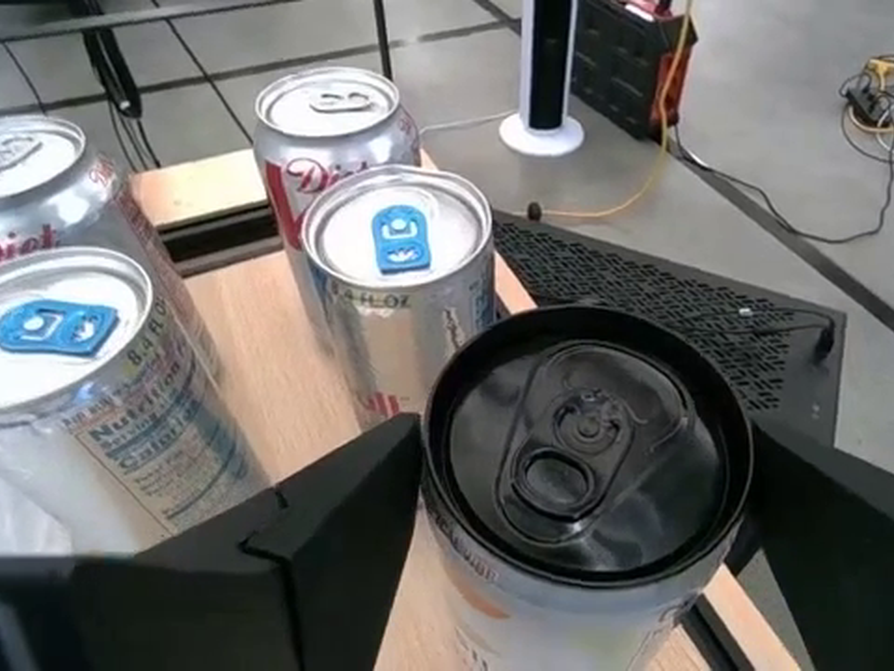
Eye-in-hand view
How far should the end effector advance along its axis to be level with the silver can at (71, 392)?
23 millimetres
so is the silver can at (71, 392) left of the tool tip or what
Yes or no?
Yes
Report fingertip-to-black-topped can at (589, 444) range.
12 millimetres
